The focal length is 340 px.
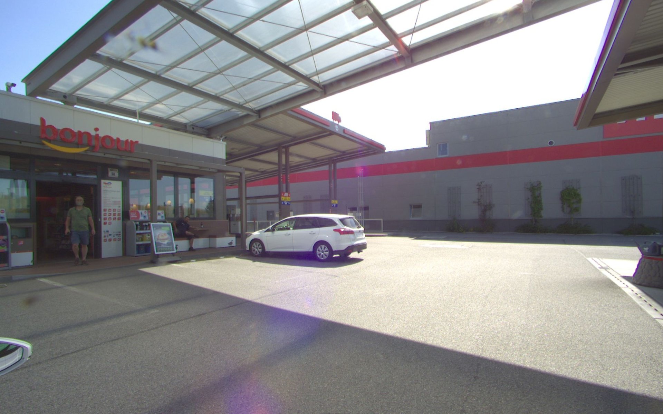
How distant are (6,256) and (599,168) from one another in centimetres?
3055

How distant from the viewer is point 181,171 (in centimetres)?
1296

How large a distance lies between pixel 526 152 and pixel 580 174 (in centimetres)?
374

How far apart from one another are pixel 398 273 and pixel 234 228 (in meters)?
17.2

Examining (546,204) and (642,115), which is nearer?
(642,115)

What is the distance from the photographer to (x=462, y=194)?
91.4 feet

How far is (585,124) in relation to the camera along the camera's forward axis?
38.4 ft

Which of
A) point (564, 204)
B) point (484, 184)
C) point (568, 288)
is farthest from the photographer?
point (484, 184)

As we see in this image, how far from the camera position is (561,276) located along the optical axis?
8471mm

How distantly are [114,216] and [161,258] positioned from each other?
254 cm

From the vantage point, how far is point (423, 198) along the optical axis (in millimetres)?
29564

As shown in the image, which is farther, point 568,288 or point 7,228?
point 7,228

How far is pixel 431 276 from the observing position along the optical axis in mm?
8421

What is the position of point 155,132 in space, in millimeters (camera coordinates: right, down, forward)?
(-6303, -2793, 12131)

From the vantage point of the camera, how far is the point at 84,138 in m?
8.74

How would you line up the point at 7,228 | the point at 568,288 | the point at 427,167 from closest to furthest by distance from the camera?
the point at 568,288 < the point at 7,228 < the point at 427,167

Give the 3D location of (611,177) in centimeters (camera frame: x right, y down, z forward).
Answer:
(1882, -232, 2287)

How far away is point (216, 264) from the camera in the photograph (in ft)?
33.0

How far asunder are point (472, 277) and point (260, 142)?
54.6ft

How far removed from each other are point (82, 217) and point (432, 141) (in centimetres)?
2588

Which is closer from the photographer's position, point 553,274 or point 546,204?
point 553,274

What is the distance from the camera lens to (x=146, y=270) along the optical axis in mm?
8719

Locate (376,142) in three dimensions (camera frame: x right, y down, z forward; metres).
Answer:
(3.22, -4.90, 24.44)
